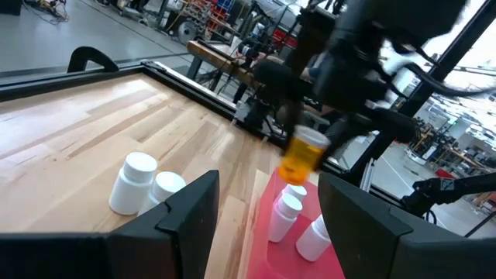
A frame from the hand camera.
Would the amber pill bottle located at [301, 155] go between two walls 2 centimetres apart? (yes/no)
no
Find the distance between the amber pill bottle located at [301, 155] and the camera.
Close to 29.7 centimetres.
